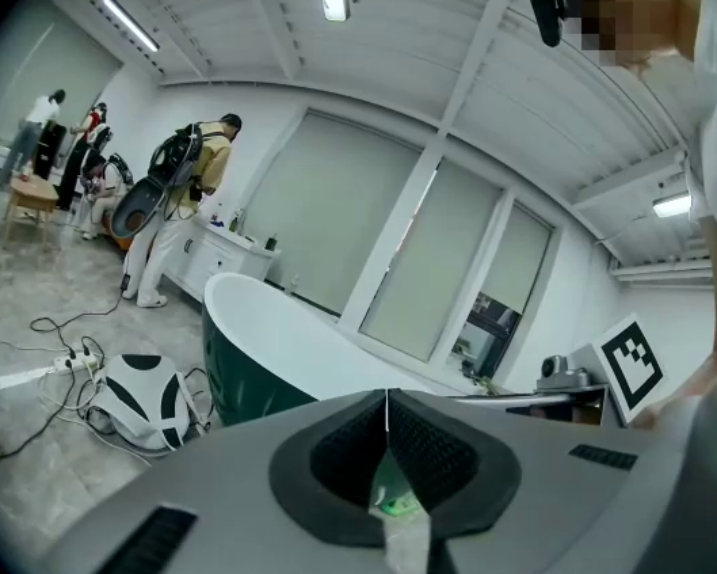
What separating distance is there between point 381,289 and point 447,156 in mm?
1675

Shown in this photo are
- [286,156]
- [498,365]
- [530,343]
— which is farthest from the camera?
[286,156]

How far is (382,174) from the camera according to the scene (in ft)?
6.827

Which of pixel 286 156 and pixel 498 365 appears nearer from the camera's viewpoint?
pixel 498 365

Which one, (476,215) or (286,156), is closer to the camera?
(476,215)

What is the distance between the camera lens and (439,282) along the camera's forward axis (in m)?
1.966

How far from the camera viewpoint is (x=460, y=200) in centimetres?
194.9

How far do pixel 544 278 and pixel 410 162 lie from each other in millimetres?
2038

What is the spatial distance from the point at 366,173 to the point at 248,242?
141.5 cm

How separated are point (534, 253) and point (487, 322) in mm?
1026

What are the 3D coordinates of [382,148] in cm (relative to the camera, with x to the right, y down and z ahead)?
(24.4, -159.4, 208.3)

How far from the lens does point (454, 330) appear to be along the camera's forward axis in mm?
1838

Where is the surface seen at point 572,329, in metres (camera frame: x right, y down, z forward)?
(2.499, 0.505, 1.627)

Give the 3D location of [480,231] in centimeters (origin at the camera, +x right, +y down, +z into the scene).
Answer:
(129.4, -60.8, 191.8)

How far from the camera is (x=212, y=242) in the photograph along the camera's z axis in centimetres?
157.2

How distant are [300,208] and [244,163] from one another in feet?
2.986

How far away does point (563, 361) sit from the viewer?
0.125 meters

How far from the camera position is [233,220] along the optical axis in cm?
198.6

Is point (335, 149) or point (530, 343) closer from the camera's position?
point (530, 343)

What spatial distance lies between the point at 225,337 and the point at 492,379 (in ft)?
8.206

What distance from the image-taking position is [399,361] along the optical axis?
1934 millimetres

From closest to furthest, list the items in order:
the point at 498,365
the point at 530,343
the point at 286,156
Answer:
the point at 530,343, the point at 498,365, the point at 286,156

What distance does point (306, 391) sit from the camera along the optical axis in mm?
552
